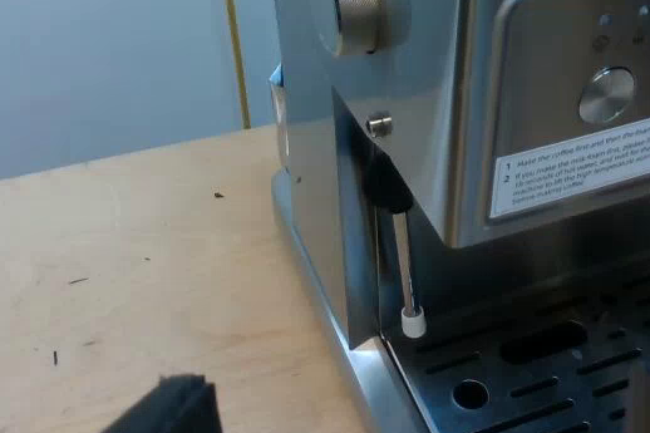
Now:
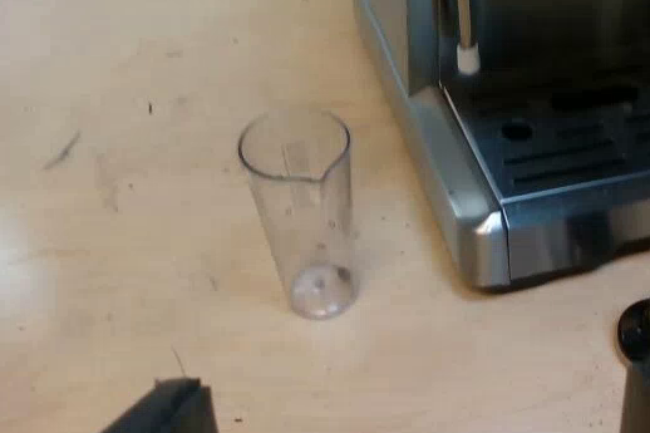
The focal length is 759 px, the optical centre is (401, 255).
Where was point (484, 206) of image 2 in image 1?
out of view
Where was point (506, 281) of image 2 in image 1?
out of view
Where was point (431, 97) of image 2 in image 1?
[373, 350]
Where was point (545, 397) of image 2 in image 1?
out of view
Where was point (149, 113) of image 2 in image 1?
[54, 364]
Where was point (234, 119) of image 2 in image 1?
[151, 364]
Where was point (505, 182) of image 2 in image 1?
out of view
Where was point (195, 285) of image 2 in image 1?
out of view
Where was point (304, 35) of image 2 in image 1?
[222, 245]
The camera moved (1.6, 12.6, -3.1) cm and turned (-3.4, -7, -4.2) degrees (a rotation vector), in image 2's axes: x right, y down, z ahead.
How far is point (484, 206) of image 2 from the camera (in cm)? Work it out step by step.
Same point in image 1: out of view, so can't triangulate
Depth ≈ 39.9 cm
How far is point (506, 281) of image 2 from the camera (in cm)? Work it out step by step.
Same point in image 1: out of view, so can't triangulate
Depth ≈ 41.2 cm
